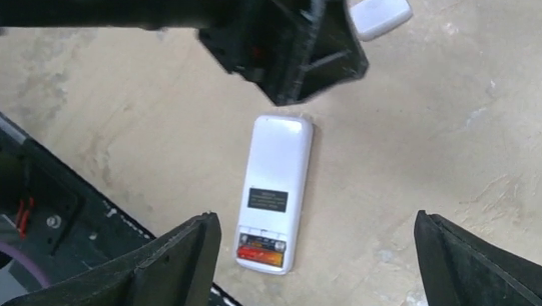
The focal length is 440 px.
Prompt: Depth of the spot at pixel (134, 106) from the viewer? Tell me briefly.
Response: Depth: 19.1 in.

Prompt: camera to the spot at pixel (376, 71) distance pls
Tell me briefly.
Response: 14.4 in.

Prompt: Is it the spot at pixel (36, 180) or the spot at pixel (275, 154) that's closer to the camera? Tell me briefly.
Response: Going with the spot at pixel (275, 154).

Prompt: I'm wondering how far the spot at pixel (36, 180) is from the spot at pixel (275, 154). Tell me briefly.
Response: Close to 11.8 in.

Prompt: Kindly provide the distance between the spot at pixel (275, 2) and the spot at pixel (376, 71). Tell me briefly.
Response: Just about 6.6 in.

